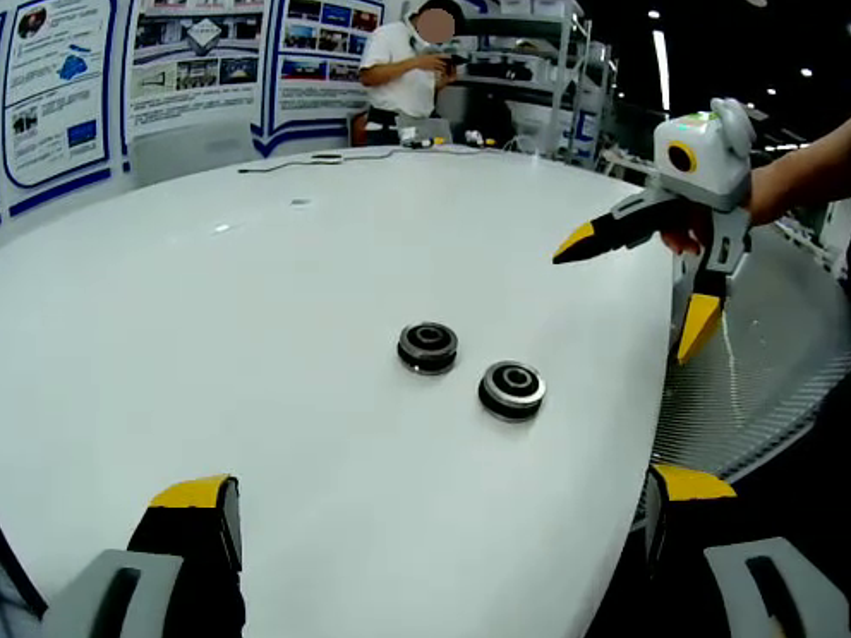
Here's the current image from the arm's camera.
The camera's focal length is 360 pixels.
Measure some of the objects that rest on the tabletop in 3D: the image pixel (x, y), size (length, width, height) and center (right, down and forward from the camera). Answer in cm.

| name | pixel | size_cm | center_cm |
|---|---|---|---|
| black metal round bearing | [513, 391] | [4.0, 3.6, 2.2] | [5.6, 4.9, 23.1] |

